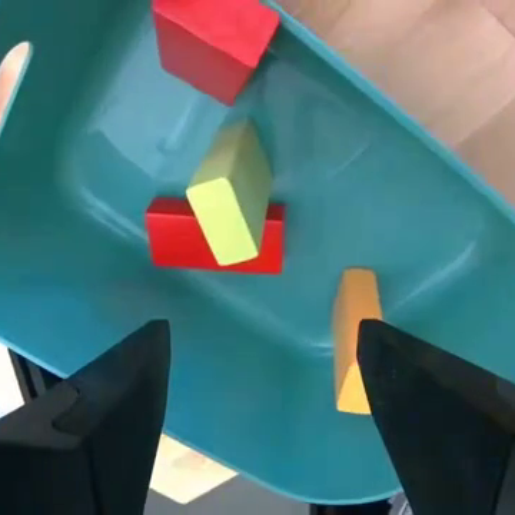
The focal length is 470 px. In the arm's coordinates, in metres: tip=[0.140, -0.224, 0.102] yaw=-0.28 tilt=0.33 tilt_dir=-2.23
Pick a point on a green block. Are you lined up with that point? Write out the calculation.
Green block: pixel (226, 215)
Where the gripper would land: (273, 155)
Error right in the image ~ -0.014 m
Error up in the image ~ 0.004 m
Image right, in the arm's axes = (cos(yaw), sin(yaw)) = (cos(-0.28), sin(-0.28)) = (0.961, -0.276)
Image up, in the arm's axes = (-sin(yaw), cos(yaw)) = (0.276, 0.961)
Move = error right * image right + error up * image up = -0.014 * (0.961, -0.276) + 0.004 * (0.276, 0.961) = (-0.012, 0.008) m
New position = tip + move = (0.140, -0.224) + (-0.012, 0.008) = (0.128, -0.216) m
Length of the move = sqrt((-0.012)**2 + 0.008**2) = 0.014 m
Lined up (within 0.02 m)? 0.014 < 0.02, so yes
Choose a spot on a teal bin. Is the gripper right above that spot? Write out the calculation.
Teal bin: pixel (43, 288)
Where the gripper would land: (273, 155)
Error right in the image ~ -0.091 m
Error up in the image ~ -0.043 m
Image right, in the arm's axes = (cos(yaw), sin(yaw)) = (cos(-0.28), sin(-0.28)) = (0.961, -0.276)
Image up, in the arm's axes = (-sin(yaw), cos(yaw)) = (0.276, 0.961)
Move = error right * image right + error up * image up = -0.091 * (0.961, -0.276) + (-0.043) * (0.276, 0.961) = (-0.099, -0.016) m
New position = tip + move = (0.140, -0.224) + (-0.099, -0.016) = (0.041, -0.240) m
Length of the move = sqrt((-0.099)**2 + (-0.016)**2) = 0.100 m
Lined up (within 0.02 m)? 0.100 >= 0.02, so no
